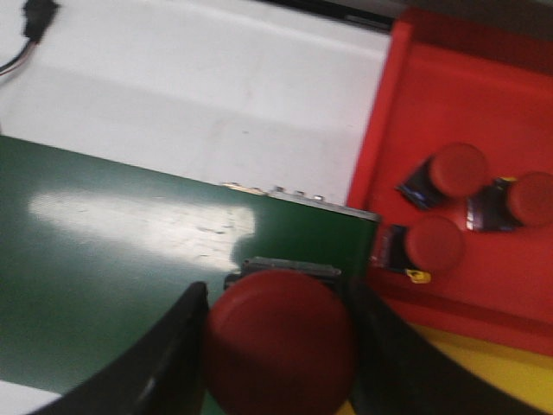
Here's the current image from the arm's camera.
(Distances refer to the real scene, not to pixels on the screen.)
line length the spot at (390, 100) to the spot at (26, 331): 12 inches
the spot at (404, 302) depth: 12 inches
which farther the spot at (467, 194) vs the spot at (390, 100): the spot at (390, 100)
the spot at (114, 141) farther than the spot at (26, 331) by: 3 inches
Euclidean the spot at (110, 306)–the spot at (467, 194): 10 inches
